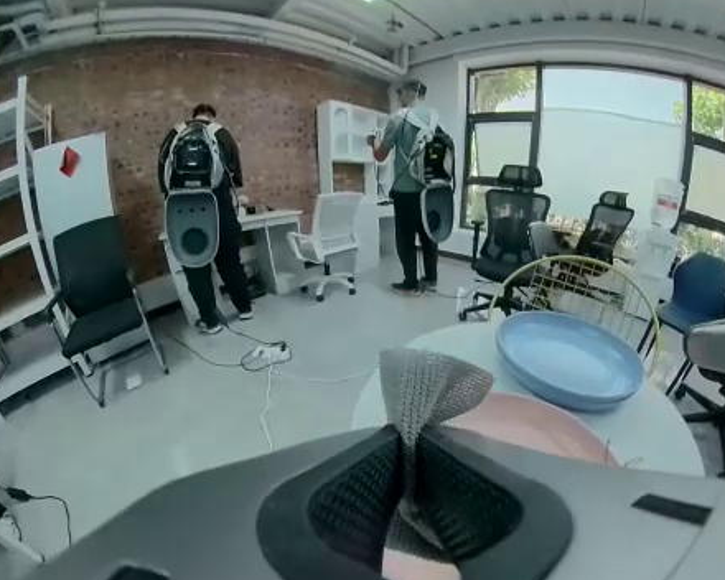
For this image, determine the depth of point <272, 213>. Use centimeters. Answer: Around 226.5 cm.
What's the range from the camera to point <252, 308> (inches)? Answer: Around 78.2 in.
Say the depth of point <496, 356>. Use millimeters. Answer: Around 369 mm.
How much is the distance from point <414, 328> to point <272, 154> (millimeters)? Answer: Around 2269 mm.
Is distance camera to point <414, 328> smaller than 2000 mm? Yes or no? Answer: Yes.
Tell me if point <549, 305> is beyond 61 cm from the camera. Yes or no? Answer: Yes.
